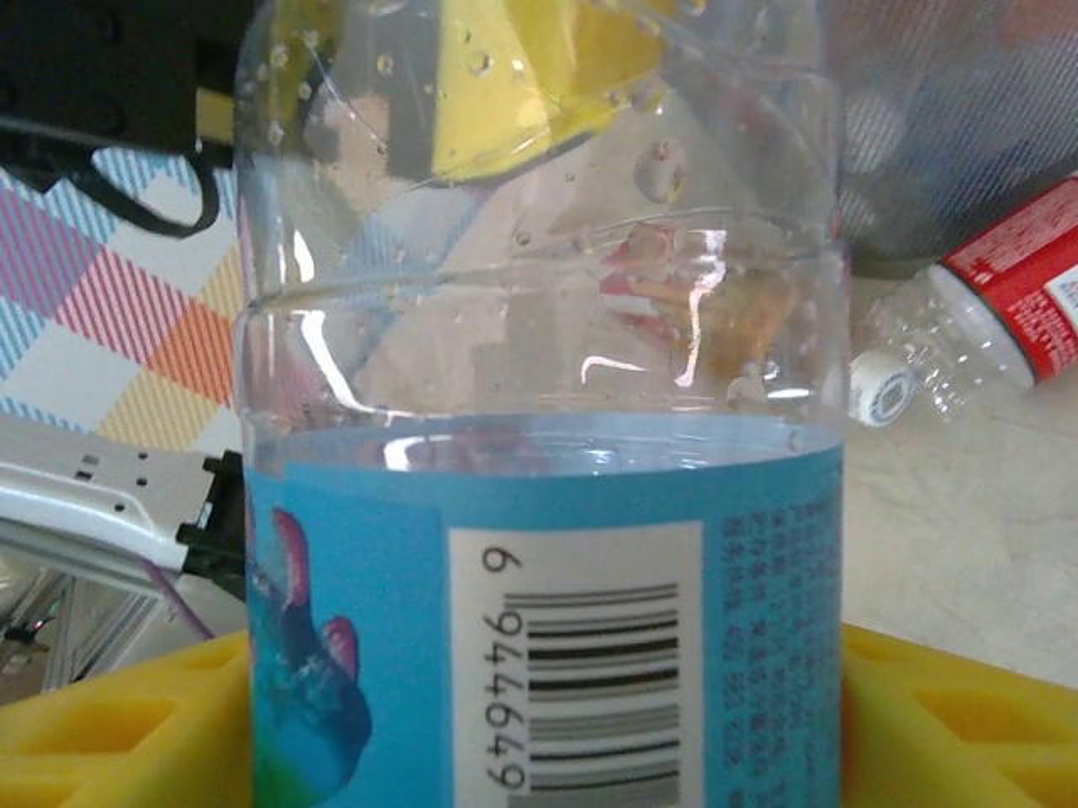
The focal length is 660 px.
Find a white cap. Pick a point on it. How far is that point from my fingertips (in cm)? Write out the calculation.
Where the fingertips would meet: pixel (541, 655), depth ≈ 9.3 cm
White cap: pixel (881, 379), depth ≈ 27.3 cm
Forward = object depth - fingertip depth = 27.3 - 9.3 = 18.0 cm
Right of the fingertips ≈ 14.4 cm
Down from the fingertips ≈ -4.6 cm
Distance = √(forward² + right² + down²) = √(18.0² + 14.4² + (-4.6)²) = 23.5 cm
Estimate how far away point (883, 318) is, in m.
0.277
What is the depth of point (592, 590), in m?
0.053
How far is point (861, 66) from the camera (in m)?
0.257
